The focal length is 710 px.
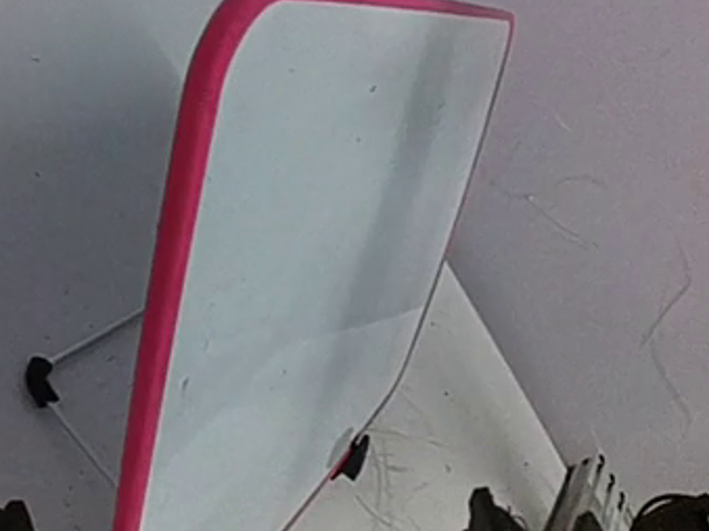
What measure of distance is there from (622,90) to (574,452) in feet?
1.33

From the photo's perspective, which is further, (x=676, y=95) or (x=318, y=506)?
(x=676, y=95)

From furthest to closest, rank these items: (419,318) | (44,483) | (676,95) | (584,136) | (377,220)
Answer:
(584,136)
(676,95)
(419,318)
(44,483)
(377,220)

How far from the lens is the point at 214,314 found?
166 millimetres

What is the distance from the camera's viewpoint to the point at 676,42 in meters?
0.67

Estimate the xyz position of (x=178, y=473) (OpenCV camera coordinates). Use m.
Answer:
(-0.046, 0.058, 0.185)

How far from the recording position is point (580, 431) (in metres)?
0.79

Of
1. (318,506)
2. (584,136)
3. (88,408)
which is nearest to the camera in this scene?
(88,408)

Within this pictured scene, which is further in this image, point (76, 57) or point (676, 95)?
point (676, 95)

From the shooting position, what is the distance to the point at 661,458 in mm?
756

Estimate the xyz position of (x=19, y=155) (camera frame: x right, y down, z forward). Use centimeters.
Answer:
(-19.7, -6.2, 38.3)

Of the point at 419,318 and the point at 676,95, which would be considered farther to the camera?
the point at 676,95

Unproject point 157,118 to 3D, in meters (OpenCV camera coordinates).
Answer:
(-0.147, -0.110, 0.511)

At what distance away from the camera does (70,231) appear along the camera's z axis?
15.35 inches

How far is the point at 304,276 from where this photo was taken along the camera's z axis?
0.22m

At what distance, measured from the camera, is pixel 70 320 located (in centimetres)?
36.0

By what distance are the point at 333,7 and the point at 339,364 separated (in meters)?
0.19

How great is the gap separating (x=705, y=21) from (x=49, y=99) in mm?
627

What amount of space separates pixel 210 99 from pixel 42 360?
24.8 centimetres

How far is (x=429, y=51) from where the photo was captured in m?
0.26

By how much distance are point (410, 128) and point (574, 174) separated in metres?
0.52

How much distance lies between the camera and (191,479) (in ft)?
0.64

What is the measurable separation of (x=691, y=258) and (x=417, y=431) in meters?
0.36
